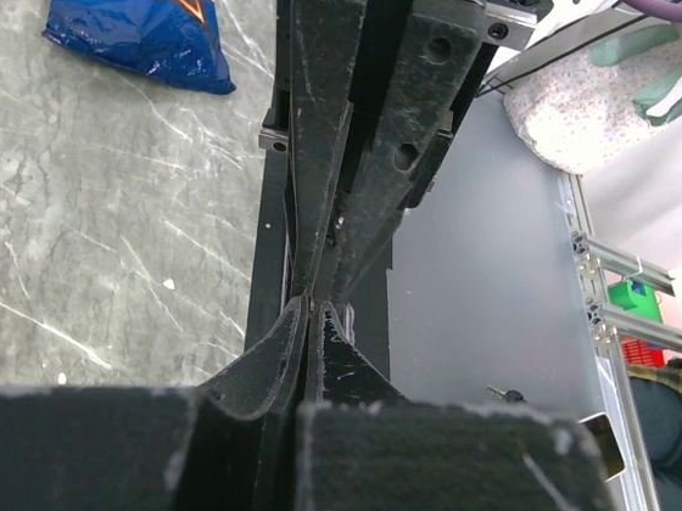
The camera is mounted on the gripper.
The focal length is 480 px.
Of the spot at pixel (302, 268) and the spot at pixel (217, 5), the lower depth value goes to the spot at pixel (302, 268).
The spot at pixel (675, 471) is at a depth of 794 mm.
The range from the camera to the spot at pixel (146, 347) is 374 mm.
The distance from the camera to the spot at pixel (481, 458) is 31 mm.
The distance from the camera to the spot at pixel (546, 236) is 755 mm.
Measured from the camera, the spot at pixel (119, 252) is 389 mm away.
